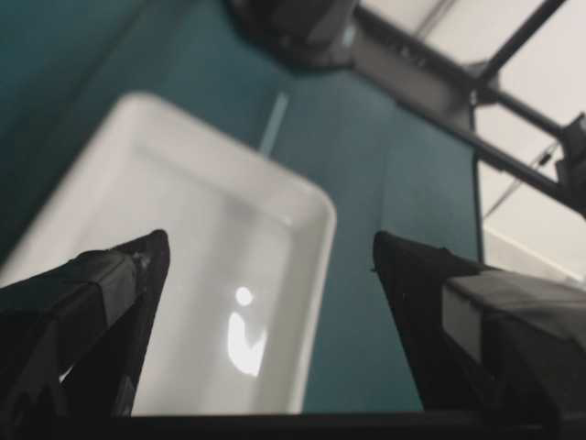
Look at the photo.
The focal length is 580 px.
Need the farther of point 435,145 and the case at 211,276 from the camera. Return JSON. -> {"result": "point 435,145"}
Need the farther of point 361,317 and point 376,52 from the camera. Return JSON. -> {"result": "point 376,52"}
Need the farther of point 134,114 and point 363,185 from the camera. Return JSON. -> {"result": "point 363,185"}
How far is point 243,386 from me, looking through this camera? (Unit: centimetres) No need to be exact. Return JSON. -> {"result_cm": 44}
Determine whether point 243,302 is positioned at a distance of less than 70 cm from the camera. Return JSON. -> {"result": true}
